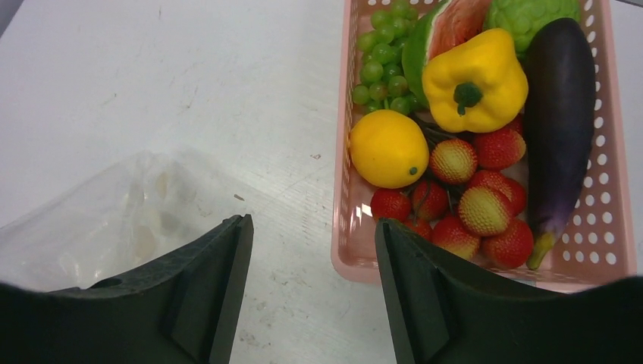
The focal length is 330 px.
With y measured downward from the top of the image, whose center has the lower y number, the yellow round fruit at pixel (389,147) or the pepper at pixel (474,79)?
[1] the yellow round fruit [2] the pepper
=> [2]
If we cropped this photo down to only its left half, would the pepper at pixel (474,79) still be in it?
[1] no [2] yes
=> [1]
